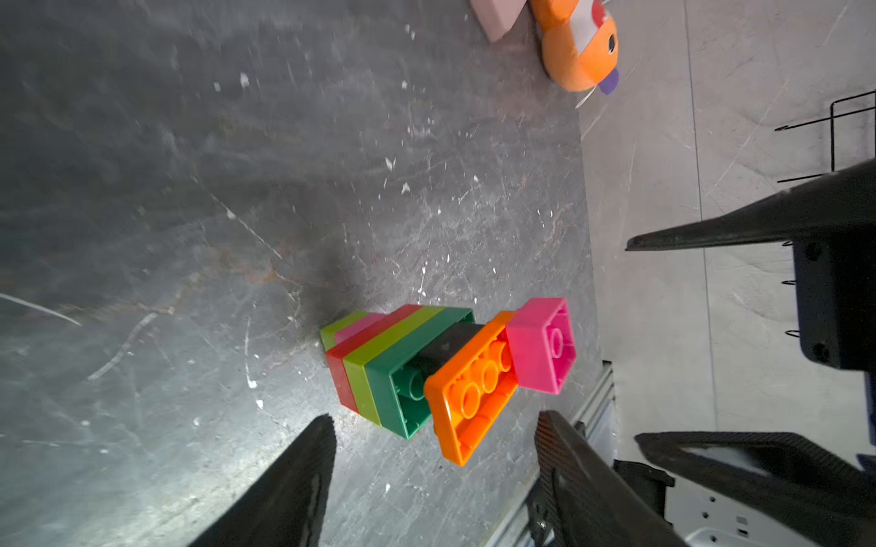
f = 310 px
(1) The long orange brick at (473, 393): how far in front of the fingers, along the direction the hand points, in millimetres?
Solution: Still 28 mm.
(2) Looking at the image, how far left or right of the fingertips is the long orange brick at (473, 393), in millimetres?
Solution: I'd say 15 mm right.
